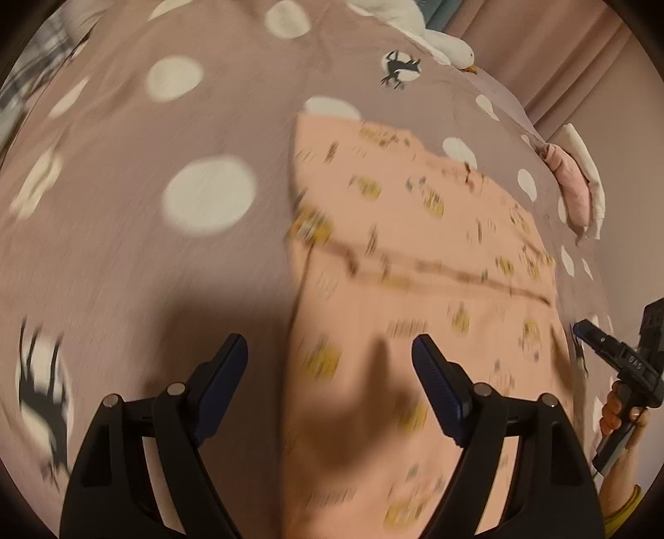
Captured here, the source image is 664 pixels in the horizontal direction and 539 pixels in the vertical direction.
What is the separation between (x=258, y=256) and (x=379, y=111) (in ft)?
0.85

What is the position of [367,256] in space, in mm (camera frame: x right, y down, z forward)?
(23, -11, 161)

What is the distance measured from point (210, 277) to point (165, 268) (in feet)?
0.09

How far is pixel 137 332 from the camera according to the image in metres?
0.10

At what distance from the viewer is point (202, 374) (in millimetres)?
77

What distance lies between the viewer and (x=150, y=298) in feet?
0.36

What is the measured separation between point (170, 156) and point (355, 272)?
164 millimetres

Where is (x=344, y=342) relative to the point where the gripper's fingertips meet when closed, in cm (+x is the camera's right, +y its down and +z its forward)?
(0.7, 0.2, 0.2)

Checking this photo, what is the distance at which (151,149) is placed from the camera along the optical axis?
5.79 inches

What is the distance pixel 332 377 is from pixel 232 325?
2.26 inches

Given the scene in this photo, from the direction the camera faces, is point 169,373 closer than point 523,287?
Yes

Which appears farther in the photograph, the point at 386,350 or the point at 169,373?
the point at 386,350

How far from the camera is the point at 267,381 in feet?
0.38

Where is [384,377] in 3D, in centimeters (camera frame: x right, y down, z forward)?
(2.9, 5.8, 13.2)

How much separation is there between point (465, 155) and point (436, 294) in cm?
27.0

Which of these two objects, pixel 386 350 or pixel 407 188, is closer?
pixel 386 350

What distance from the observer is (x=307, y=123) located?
0.720 feet

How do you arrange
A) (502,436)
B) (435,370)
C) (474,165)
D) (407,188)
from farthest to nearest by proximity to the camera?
1. (474,165)
2. (407,188)
3. (435,370)
4. (502,436)

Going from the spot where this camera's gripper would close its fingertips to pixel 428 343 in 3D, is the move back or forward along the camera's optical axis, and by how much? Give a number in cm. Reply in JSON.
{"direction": "back", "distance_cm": 2.8}

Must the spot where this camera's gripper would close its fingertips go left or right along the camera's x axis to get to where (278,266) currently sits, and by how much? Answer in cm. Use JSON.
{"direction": "left", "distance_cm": 3.1}

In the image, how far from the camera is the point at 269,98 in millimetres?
218

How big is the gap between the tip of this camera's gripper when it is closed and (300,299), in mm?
28

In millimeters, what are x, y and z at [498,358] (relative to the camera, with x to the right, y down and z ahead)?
(137, 70, 170)

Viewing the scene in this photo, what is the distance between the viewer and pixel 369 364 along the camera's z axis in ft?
0.43

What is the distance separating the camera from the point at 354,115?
255mm

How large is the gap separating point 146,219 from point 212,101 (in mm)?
150

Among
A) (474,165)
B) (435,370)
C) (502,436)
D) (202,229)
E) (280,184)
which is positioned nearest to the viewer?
(502,436)
